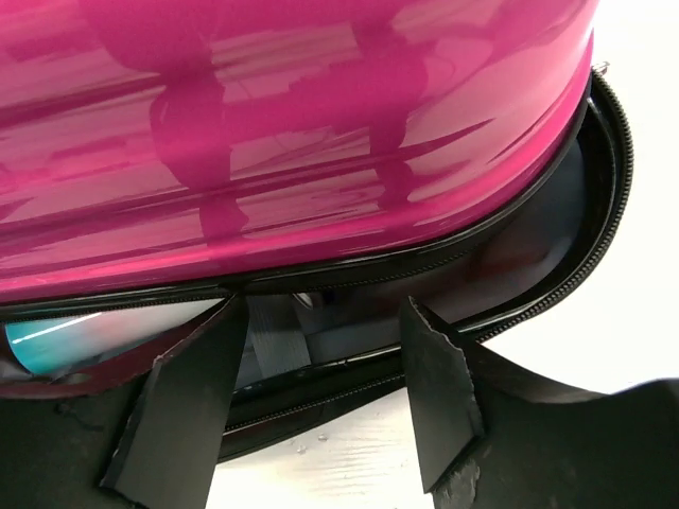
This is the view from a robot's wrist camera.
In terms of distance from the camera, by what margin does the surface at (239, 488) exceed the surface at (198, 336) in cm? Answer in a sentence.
The surface at (239, 488) is more remote from the camera than the surface at (198, 336) by 15.7 centimetres.
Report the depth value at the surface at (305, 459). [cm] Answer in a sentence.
The distance from the camera to the surface at (305, 459) comes out to 25.6 centimetres.
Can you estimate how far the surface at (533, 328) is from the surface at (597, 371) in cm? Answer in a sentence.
The Euclidean distance from the surface at (597, 371) to the surface at (533, 328) measures 4.1 centimetres.
